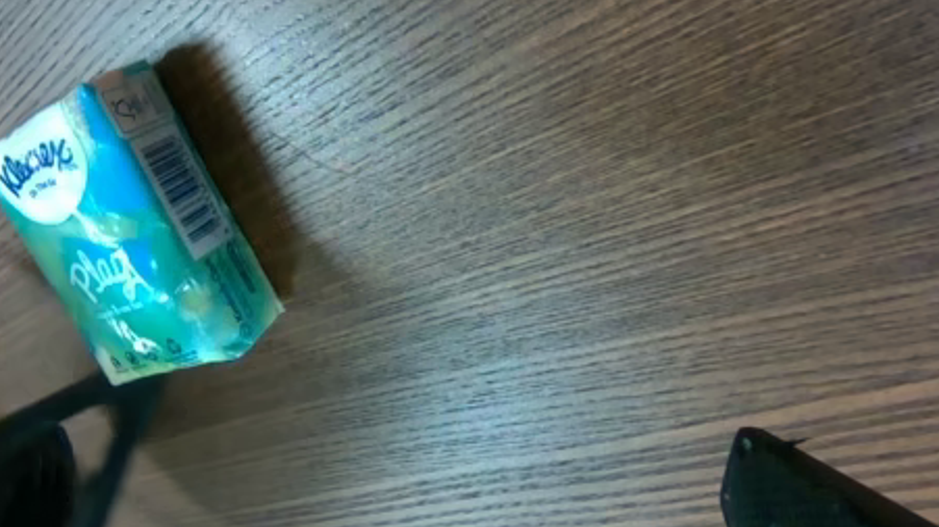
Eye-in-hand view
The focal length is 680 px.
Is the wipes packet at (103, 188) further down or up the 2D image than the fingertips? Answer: up
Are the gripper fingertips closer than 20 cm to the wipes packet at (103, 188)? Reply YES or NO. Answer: YES
